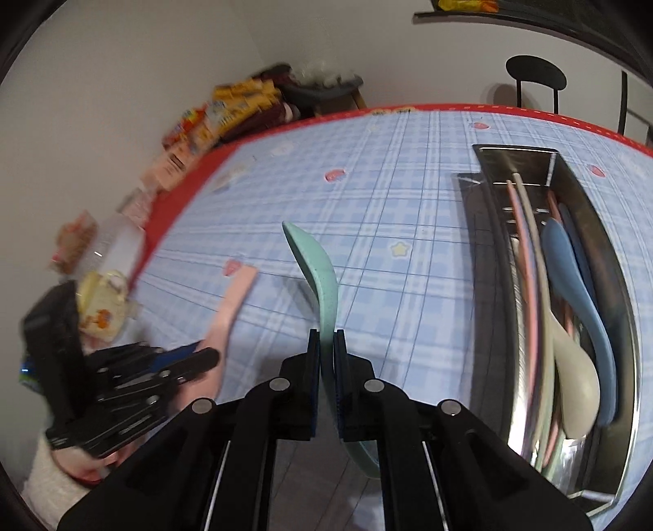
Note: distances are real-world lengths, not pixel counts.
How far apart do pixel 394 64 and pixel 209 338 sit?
3.839ft

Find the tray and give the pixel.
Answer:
[611, 266]

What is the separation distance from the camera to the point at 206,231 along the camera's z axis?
13.22 inches

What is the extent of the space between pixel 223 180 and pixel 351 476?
0.478m

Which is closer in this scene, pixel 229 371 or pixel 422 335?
pixel 422 335

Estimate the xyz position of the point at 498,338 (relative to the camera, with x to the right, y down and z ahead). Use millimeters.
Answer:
(110, 42, 128)

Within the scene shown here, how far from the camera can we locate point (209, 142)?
25.26 inches

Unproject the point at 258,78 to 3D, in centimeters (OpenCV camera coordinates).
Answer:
(-26.8, -78.9, 77.4)

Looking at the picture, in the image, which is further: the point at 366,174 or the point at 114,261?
the point at 114,261

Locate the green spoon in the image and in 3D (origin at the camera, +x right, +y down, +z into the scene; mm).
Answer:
(323, 286), at (-1, 7, 128)

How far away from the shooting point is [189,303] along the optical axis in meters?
0.256

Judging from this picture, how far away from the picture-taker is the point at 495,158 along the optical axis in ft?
0.570

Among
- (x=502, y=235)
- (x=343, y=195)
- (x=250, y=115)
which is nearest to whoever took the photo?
(x=502, y=235)

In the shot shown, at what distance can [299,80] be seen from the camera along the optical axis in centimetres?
74.6

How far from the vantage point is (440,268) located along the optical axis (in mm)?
173

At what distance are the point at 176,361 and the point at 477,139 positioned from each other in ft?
1.315

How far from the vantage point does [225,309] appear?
22.3 cm

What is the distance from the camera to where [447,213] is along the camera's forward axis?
19.8cm

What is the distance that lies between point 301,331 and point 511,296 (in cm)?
14.5
